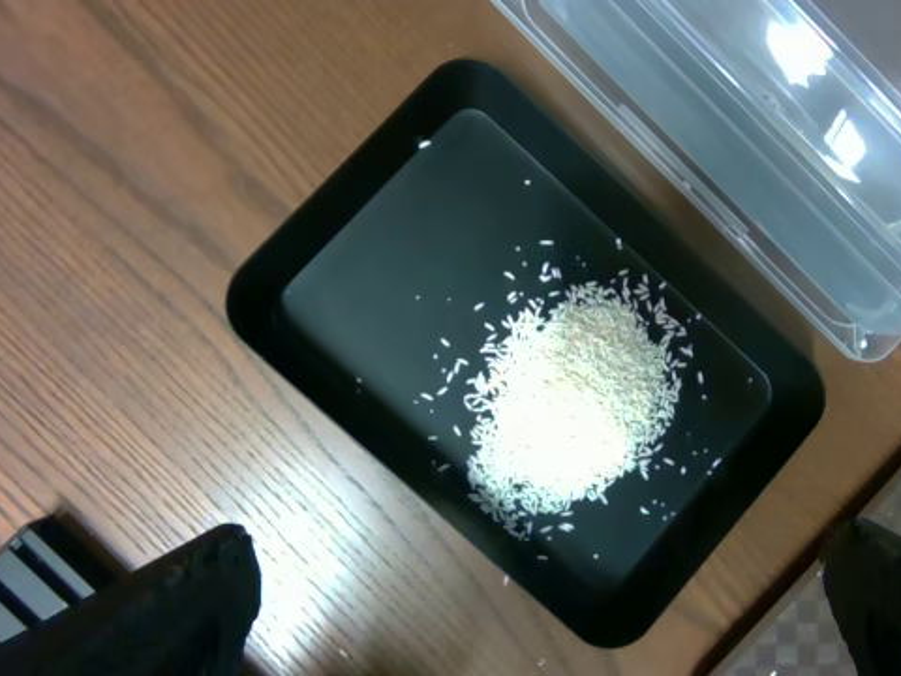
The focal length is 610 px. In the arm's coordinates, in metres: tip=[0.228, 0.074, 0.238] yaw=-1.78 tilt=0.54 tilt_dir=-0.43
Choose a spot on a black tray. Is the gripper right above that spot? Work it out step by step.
Black tray: at (468, 184)
Spot straight below the gripper: (477, 428)
Error right in the picture ≈ -0.007 m
Error up in the picture ≈ 0.138 m
Picture right, in the arm's axes = (cos(yaw), sin(yaw)) = (cos(-1.78), sin(-1.78)) = (-0.208, -0.978)
Picture up, in the arm's axes = (-sin(yaw), cos(yaw)) = (0.978, -0.208)
Move = error right · picture right + error up · picture up = -0.007 · (-0.208, -0.978) + 0.138 · (0.978, -0.208) = (0.136, -0.022) m
New position = tip + move = (0.228, 0.074) + (0.136, -0.022) = (0.364, 0.052) m
Length of the move = √(0.136² + (-0.022)²) = 0.138 m
Lined up (within 0.02 m)? 0.138 ≥ 0.02, so no
